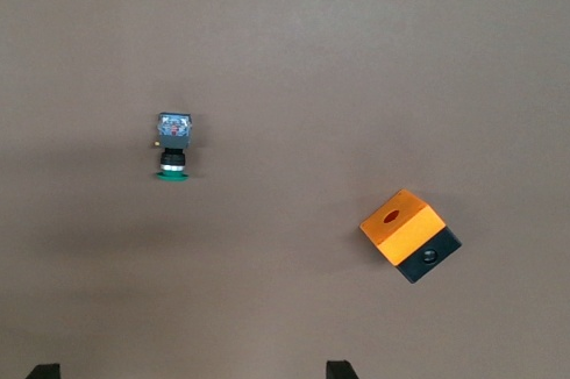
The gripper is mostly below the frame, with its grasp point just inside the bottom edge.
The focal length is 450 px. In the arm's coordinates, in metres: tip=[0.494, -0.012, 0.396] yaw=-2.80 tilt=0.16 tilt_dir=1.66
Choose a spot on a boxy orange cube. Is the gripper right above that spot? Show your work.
Boxy orange cube: pixel (408, 235)
Where the gripper would land: (224, 167)
Offset right in the picture ≈ 0.205 m
Offset up in the picture ≈ -0.064 m
Picture right, in the arm's axes = (cos(yaw), sin(yaw)) = (cos(-2.80), sin(-2.80)) = (-0.942, -0.335)
Picture up, in the arm's axes = (-sin(yaw), cos(yaw)) = (0.335, -0.942)
Move = offset right × picture right + offset up × picture up = 0.205 × (-0.942, -0.335) + (-0.064) × (0.335, -0.942) = (-0.215, -0.008) m
New position = tip + move = (0.494, -0.012) + (-0.215, -0.008) = (0.279, -0.020) m
Distance to move = √((-0.215)² + (-0.008)²) = 0.215 m
Lined up (within 0.02 m)? 0.215 ≥ 0.02, so no
